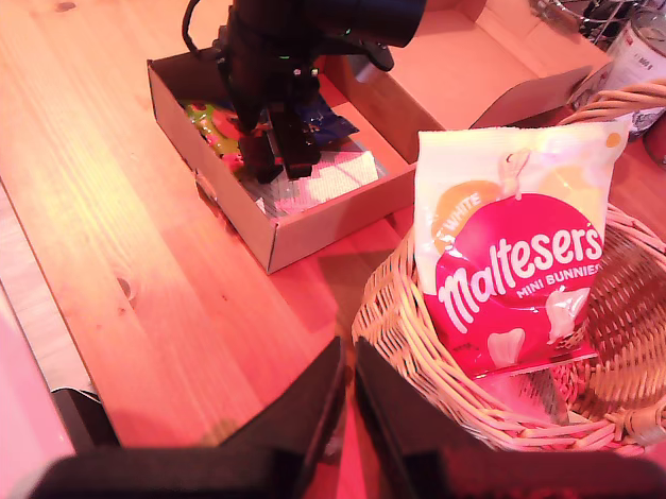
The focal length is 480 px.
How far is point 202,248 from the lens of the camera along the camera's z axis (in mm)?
398

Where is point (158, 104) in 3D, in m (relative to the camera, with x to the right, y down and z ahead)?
(-0.154, -0.128, 0.430)

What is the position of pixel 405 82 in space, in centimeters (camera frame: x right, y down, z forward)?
(7.1, -16.5, 47.3)

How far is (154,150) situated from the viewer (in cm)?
44.5

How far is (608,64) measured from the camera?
533 mm

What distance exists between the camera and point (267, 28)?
1.017 feet

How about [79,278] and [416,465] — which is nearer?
[416,465]

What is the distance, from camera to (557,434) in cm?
24.4

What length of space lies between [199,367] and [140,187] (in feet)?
0.563

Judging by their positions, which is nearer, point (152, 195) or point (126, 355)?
point (126, 355)

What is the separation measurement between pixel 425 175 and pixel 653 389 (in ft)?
0.744

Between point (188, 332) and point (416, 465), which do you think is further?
point (188, 332)

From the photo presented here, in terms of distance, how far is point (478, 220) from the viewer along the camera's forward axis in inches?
10.27

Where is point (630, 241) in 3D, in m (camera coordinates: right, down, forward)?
(0.213, -0.006, 0.343)

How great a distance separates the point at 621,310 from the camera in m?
0.376

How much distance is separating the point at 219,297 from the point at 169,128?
0.169 m

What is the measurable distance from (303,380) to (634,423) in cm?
21.9

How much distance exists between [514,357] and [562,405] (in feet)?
0.269

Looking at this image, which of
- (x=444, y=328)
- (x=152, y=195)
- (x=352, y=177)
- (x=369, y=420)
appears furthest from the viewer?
(x=352, y=177)

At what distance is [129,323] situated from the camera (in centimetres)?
35.2

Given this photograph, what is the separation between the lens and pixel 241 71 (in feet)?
1.134

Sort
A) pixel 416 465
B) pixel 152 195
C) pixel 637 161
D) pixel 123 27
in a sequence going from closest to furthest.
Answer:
1. pixel 416 465
2. pixel 152 195
3. pixel 123 27
4. pixel 637 161

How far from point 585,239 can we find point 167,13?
0.515m
